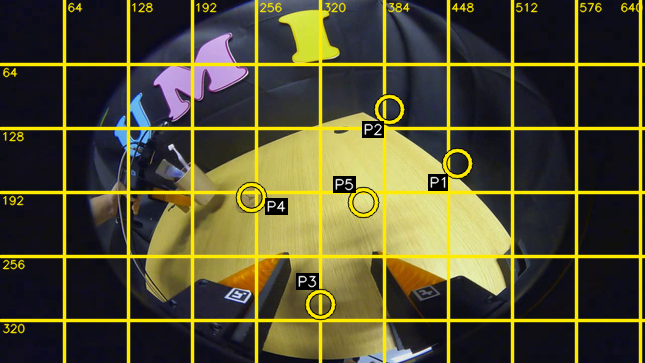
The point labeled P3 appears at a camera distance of 16 centimetres.
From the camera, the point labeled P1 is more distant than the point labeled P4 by 9 centimetres.
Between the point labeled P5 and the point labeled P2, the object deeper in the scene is the point labeled P2.
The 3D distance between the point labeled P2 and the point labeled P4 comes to 60 centimetres.
